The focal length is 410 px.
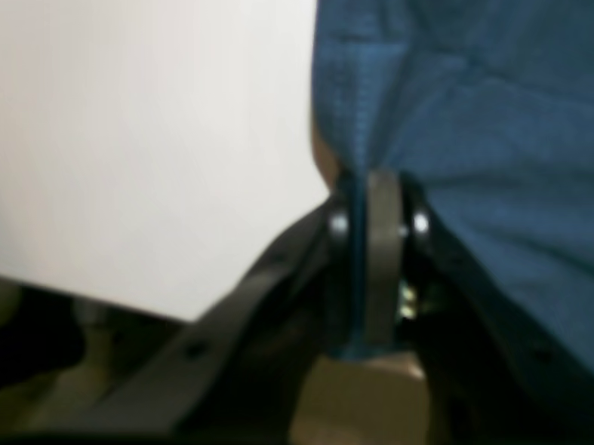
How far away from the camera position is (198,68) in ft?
0.382

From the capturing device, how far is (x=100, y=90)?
0.401ft

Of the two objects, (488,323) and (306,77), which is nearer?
(488,323)

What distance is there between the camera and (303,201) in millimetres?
115

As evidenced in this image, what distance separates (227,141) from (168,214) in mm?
27

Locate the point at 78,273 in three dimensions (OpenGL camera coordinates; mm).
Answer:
(-62, -15, -131)

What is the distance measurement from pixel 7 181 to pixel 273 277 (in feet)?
0.308

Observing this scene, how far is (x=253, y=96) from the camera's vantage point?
0.115 metres

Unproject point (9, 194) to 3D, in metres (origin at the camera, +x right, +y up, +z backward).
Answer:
(-0.080, 0.008, -0.131)

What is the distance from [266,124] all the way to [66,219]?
64 mm

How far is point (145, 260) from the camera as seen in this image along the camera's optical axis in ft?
0.415

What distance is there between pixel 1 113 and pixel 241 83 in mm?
68

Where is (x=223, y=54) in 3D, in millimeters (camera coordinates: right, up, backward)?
(-19, 45, -115)

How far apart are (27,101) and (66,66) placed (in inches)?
0.59

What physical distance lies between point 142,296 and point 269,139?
0.193 ft

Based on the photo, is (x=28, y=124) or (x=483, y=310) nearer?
(x=483, y=310)

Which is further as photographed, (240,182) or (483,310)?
(240,182)

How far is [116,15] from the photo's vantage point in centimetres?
11.9

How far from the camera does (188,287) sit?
0.410ft

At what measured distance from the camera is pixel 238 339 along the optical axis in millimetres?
67

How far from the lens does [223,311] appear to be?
0.240 ft
